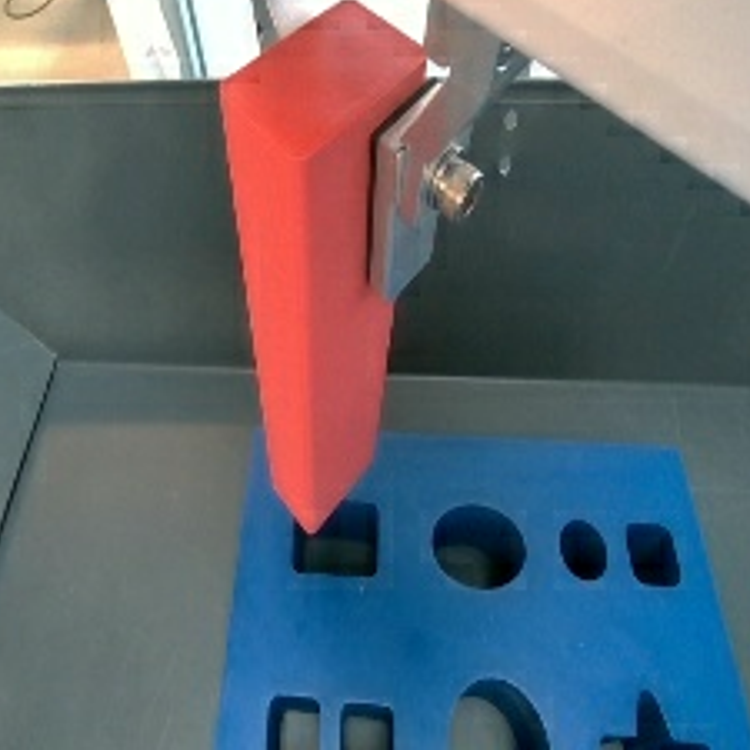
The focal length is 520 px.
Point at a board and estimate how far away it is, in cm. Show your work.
Pixel: (398, 615)
Edges: (235, 591), (715, 591)
Apparent size = 715 − 235 = 480 px
Real size ≈ 22.7 cm
Depth = focal length × real size / apparent size = 520 × 22.7 / 480 = 24.6 cm
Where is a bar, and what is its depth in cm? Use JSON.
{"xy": [311, 268], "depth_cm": 12.6}
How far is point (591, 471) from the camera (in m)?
0.27
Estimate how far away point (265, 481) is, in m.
0.28
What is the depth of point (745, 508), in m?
0.31
